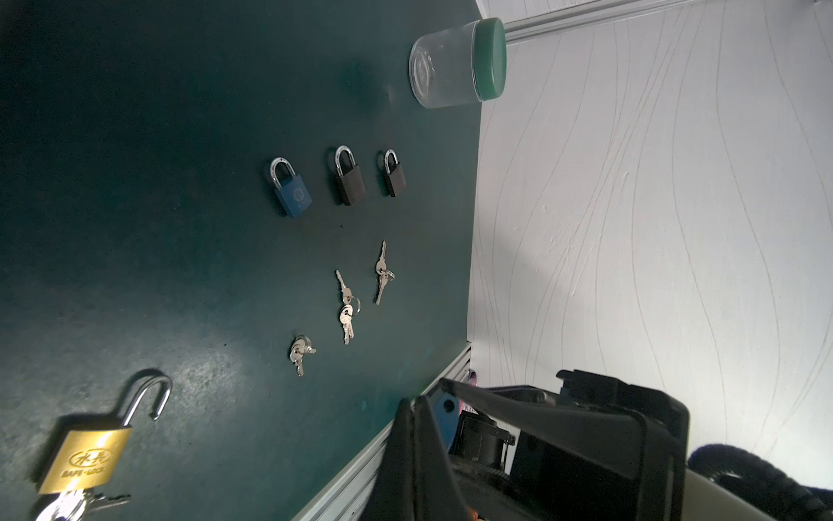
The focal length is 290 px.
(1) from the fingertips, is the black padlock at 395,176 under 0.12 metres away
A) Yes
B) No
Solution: B) No
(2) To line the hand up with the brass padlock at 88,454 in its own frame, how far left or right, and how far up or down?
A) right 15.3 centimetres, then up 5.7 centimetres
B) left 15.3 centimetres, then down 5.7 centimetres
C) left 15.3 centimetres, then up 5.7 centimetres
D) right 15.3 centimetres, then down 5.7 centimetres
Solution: B) left 15.3 centimetres, then down 5.7 centimetres
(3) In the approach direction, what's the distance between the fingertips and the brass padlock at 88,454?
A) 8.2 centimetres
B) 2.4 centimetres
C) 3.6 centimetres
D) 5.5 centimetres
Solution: B) 2.4 centimetres
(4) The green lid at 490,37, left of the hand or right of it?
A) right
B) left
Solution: A) right
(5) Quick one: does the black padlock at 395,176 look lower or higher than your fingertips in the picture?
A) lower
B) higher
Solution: B) higher
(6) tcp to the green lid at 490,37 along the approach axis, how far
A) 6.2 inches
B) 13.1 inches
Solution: B) 13.1 inches
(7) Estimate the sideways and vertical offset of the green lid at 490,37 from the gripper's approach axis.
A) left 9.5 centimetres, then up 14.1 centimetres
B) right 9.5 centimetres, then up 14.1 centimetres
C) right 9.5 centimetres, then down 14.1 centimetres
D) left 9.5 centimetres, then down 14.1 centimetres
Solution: B) right 9.5 centimetres, then up 14.1 centimetres
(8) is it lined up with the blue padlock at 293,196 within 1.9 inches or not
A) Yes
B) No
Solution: B) No
